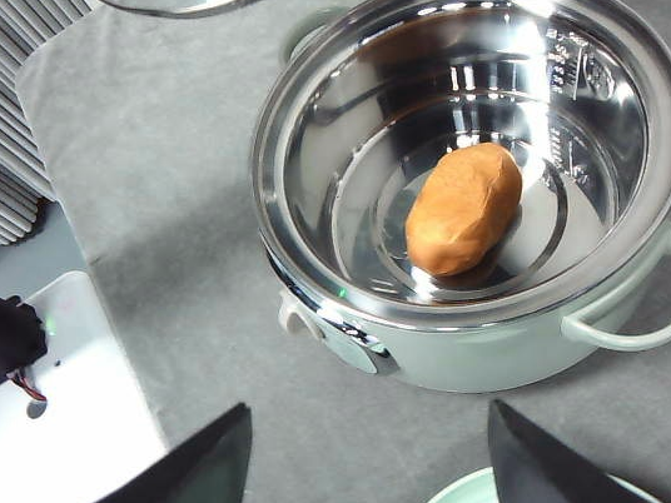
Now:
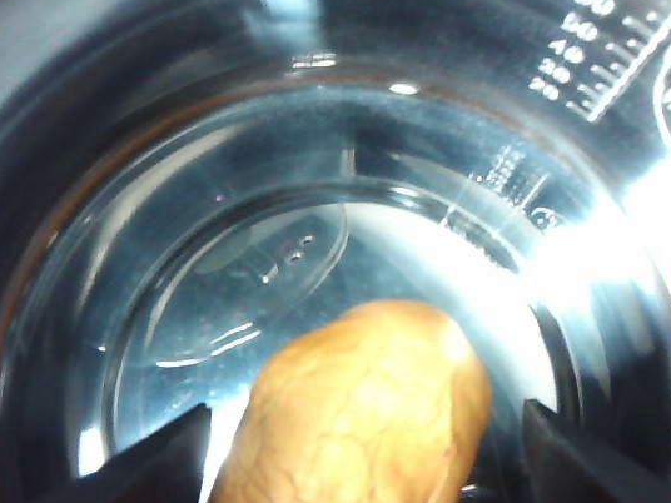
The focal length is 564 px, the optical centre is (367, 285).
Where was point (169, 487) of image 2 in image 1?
on the gripper
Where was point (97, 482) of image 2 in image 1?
on the gripper
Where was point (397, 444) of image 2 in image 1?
[484, 166]
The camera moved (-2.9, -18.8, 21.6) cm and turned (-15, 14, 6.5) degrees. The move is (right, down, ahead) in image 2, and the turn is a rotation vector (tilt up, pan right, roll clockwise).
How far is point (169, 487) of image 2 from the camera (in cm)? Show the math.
In image 1: it moves with the camera, so can't triangulate
Estimated depth ~ 10.1 cm
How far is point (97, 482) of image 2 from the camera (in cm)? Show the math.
In image 1: it moves with the camera, so can't triangulate
Estimated depth ~ 8.9 cm
